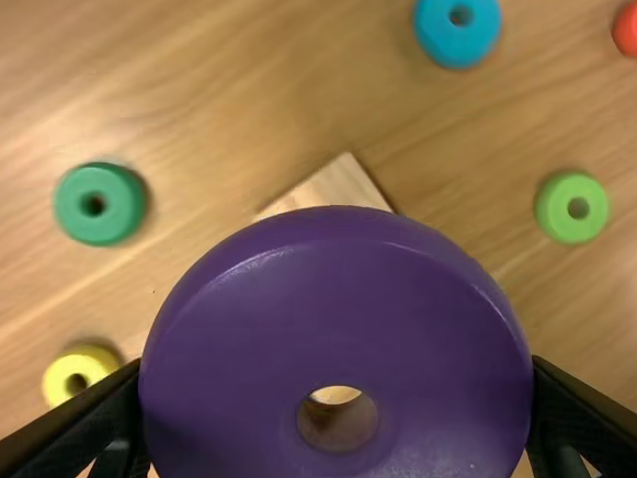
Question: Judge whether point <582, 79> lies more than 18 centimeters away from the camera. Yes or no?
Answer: Yes.

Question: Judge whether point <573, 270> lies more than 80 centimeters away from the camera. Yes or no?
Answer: No.

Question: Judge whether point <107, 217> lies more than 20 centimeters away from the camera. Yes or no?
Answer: Yes.

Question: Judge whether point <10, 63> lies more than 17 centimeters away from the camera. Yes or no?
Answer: Yes.

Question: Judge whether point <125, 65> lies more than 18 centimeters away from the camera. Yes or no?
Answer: Yes.

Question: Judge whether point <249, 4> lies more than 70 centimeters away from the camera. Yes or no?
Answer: No.

